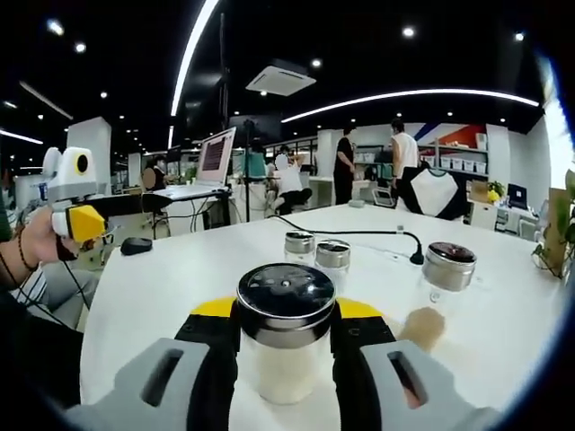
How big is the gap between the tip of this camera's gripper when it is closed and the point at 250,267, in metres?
0.241

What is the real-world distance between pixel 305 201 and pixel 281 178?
44.7 cm

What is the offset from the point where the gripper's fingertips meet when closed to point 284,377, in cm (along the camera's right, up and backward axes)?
(-1.3, -9.6, -0.1)

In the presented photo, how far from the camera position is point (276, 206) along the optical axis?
2305 millimetres

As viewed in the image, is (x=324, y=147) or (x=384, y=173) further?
(x=324, y=147)

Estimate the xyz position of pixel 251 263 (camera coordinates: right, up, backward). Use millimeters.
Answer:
(-69, -96, -366)

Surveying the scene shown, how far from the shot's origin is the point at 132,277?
26.2cm

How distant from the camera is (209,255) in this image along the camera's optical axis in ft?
1.288

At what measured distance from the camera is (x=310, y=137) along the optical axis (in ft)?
19.144

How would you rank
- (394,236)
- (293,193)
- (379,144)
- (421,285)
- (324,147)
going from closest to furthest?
(421,285), (394,236), (293,193), (379,144), (324,147)

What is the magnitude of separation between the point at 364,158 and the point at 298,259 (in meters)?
5.422

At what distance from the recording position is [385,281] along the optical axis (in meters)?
0.282

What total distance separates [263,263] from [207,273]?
0.113 m

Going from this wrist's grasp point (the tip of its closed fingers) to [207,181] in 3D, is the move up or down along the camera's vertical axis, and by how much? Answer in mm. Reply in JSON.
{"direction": "up", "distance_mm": 204}

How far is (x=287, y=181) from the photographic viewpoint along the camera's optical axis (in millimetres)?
2568

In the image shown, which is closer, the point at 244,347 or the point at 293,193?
the point at 244,347

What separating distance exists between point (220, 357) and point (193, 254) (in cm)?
39.0

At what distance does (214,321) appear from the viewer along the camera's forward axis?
7.3cm

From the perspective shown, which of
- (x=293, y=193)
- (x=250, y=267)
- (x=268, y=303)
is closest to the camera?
(x=268, y=303)

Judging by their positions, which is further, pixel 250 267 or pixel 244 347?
pixel 250 267

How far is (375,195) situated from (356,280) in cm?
293.0

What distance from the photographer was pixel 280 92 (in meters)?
3.012

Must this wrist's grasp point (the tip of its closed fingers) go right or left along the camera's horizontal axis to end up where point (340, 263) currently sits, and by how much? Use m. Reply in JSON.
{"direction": "right", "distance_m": 0.054}

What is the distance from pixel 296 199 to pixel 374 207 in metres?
1.504

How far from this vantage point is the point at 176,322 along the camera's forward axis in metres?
0.186

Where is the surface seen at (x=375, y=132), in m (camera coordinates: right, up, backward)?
(2.563, 2.393, -4.641)

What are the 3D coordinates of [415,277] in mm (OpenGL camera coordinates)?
(242, -115, -280)
